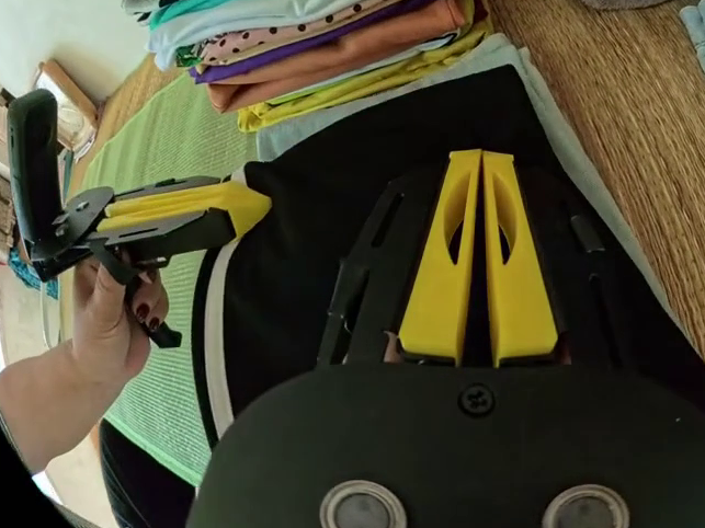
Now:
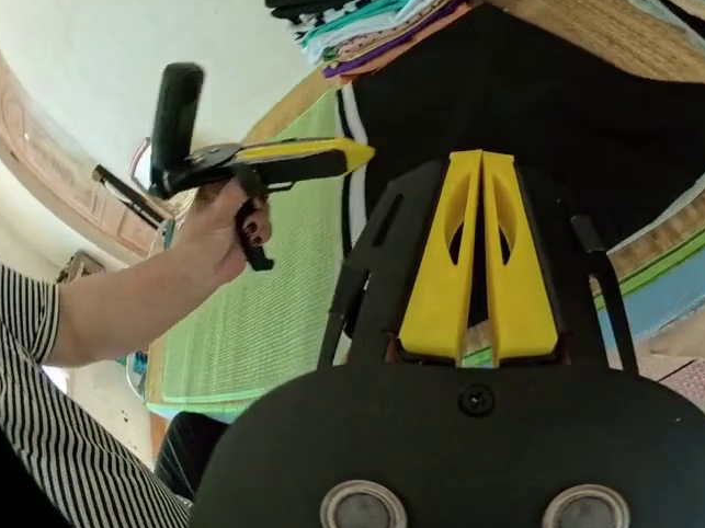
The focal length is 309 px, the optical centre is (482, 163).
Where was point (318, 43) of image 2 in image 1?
[165, 37]
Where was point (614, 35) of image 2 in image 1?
[689, 183]
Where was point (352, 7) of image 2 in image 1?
out of view
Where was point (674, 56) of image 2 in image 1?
out of view
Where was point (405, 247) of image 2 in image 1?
on the gripper
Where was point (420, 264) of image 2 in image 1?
on the gripper
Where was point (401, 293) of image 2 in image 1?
on the gripper
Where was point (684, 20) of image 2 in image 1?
out of view
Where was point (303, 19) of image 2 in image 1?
out of view
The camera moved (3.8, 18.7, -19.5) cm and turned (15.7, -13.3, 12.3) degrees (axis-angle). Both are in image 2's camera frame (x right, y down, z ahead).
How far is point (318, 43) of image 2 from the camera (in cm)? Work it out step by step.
In image 1: (165, 37)
Lens distortion: too large to triangulate
Depth by eye: about 42.2 cm
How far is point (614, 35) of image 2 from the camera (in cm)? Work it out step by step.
In image 1: (689, 183)
Lens distortion: too large to triangulate
Depth by eye: about 35.0 cm
